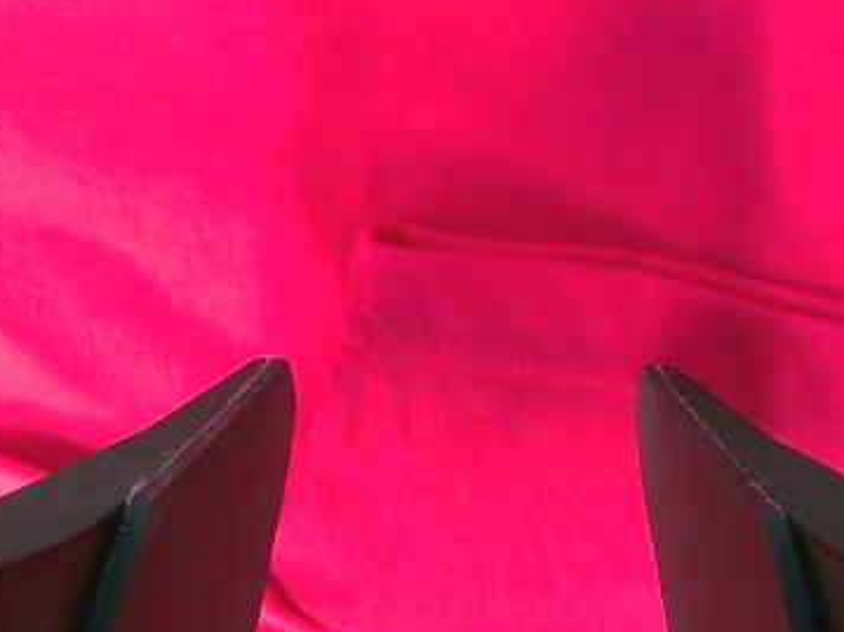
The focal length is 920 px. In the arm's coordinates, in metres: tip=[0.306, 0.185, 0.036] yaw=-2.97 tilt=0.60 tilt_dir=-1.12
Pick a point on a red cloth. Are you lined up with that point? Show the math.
Red cloth: pixel (476, 139)
Spot straight below the gripper: (474, 358)
Error right in the image ≈ -0.001 m
Error up in the image ≈ 0.038 m
Image right, in the arm's axes = (cos(yaw), sin(yaw)) = (cos(-2.97), sin(-2.97)) = (-0.985, -0.171)
Image up, in the arm's axes = (-sin(yaw), cos(yaw)) = (0.171, -0.985)
Move = error right × image right + error up × image up = -0.001 × (-0.985, -0.171) + 0.038 × (0.171, -0.985) = (0.007, -0.037) m
Target = tip + move = (0.306, 0.185) + (0.007, -0.037) = (0.313, 0.148) m
Length of the move = √(0.007² + (-0.037)²) = 0.038 m
Lined up (within 0.02 m)? 0.038 ≥ 0.02, so no
